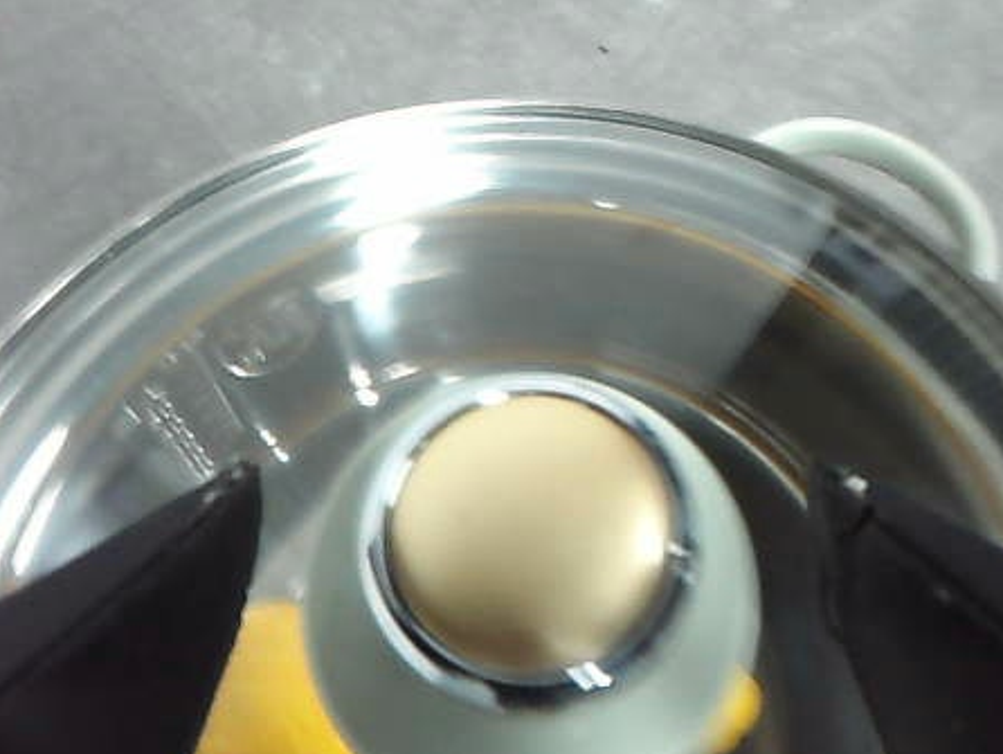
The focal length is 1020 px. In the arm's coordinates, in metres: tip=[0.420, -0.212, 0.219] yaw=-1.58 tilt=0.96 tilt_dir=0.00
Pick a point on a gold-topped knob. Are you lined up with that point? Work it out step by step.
Gold-topped knob: pixel (531, 521)
Going straight down, the gripper lands at: (536, 519)
Offset right in the image: about 0.000 m
Offset up in the image: about 0.000 m
Image right, in the arm's axes = (cos(yaw), sin(yaw)) = (cos(-1.58), sin(-1.58)) = (-0.009, -1.000)
Image up, in the arm's axes = (-sin(yaw), cos(yaw)) = (1.000, -0.009)
Move = offset right * image right + offset up * image up = 0.000 * (-0.009, -1.000) + 0.000 * (1.000, -0.009) = (0.000, 0.000) m
Target = tip + move = (0.420, -0.212) + (0.000, 0.000) = (0.420, -0.212) m
Length of the move = sqrt(0.000^2 + 0.000^2) = 0.000 m
Lined up (within 0.02 m)? 0.000 < 0.02, so yes
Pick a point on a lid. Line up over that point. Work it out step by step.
Lid: pixel (396, 255)
Going straight down, the gripper lands at: (536, 519)
Offset right in the image: about -0.034 m
Offset up in the image: about 0.093 m
Image right, in the arm's axes = (cos(yaw), sin(yaw)) = (cos(-1.58), sin(-1.58)) = (-0.009, -1.000)
Image up, in the arm's axes = (-sin(yaw), cos(yaw)) = (1.000, -0.009)
Move = offset right * image right + offset up * image up = -0.034 * (-0.009, -1.000) + 0.093 * (1.000, -0.009) = (0.093, 0.033) m
Target = tip + move = (0.420, -0.212) + (0.093, 0.033) = (0.513, -0.179) m
Length of the move = sqrt(0.093^2 + 0.033^2) = 0.099 m
Lined up already (within 0.02 m)? 0.099 >= 0.02, so no
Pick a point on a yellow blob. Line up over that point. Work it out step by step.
Yellow blob: pixel (273, 746)
Going straight down, the gripper lands at: (536, 519)
Offset right in the image: about -0.059 m
Offset up in the image: about -0.010 m
Image right, in the arm's axes = (cos(yaw), sin(yaw)) = (cos(-1.58), sin(-1.58)) = (-0.009, -1.000)
Image up, in the arm's axes = (-sin(yaw), cos(yaw)) = (1.000, -0.009)
Move = offset right * image right + offset up * image up = -0.059 * (-0.009, -1.000) + (-0.010) * (1.000, -0.009) = (-0.009, 0.059) m
Target = tip + move = (0.420, -0.212) + (-0.009, 0.059) = (0.411, -0.153) m
Length of the move = sqrt((-0.009)^2 + 0.059^2) = 0.060 m
Lined up already (within 0.02 m)? 0.060 >= 0.02, so no
